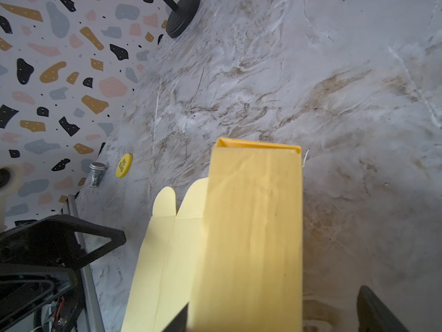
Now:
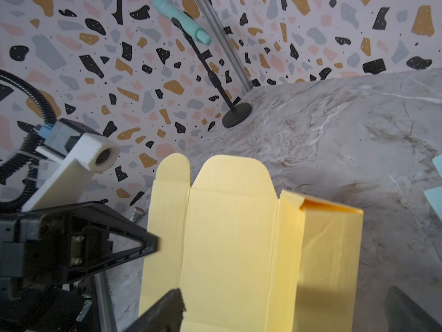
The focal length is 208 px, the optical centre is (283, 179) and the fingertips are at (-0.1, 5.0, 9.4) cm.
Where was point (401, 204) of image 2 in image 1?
[407, 95]
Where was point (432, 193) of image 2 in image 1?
out of view
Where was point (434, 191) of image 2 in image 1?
out of view
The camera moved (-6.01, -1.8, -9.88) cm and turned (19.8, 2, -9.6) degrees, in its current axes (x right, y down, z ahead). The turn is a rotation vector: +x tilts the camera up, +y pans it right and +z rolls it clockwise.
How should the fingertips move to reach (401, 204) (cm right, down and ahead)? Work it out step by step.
Same point in image 1: (407, 95)
Lens distortion: small, but non-square pixels can throw off triangulation
Estimated depth ≈ 27.3 cm
Right of the camera = (x − centre x) × depth ÷ focal length = (401 − 283) × 27.3 ÷ 208 = 15.5 cm
Down from the camera = (y − centre y) × depth ÷ focal length = (204 − 179) × 27.3 ÷ 208 = 3.3 cm
From the fingertips = (right, down, depth) − fingertips = (15.5, 3.3, 27.3) − (-0.1, 5.0, 9.4) = (15.6, -1.7, 17.9) cm
Between the fingers? no
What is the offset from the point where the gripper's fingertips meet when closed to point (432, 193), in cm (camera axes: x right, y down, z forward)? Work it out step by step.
Same point in image 1: out of view, so can't triangulate
Estimated depth ≈ 24.3 cm
Right of the camera = (x − centre x) × depth ÷ focal length = (432 − 283) × 24.3 ÷ 208 = 17.4 cm
Down from the camera = (y − centre y) × depth ÷ focal length = (193 − 179) × 24.3 ÷ 208 = 1.6 cm
From the fingertips = (right, down, depth) − fingertips = (17.4, 1.6, 24.3) − (-0.1, 5.0, 9.4) = (17.5, -3.4, 14.9) cm
Between the fingers? no
